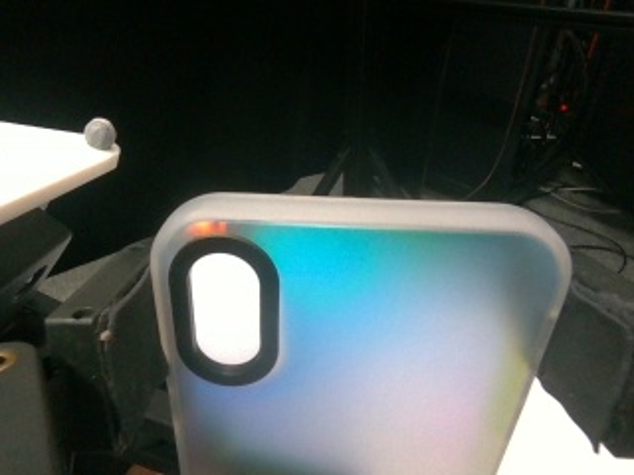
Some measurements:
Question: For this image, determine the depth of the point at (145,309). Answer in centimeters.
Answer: Around 7.4cm.

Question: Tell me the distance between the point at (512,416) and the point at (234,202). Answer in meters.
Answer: Around 0.068m.

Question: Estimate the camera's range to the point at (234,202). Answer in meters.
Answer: Around 0.069m.

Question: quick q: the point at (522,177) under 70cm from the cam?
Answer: No.

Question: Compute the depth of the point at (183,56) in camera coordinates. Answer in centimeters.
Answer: Around 115.4cm.

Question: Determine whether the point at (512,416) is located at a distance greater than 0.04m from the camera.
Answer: Yes.

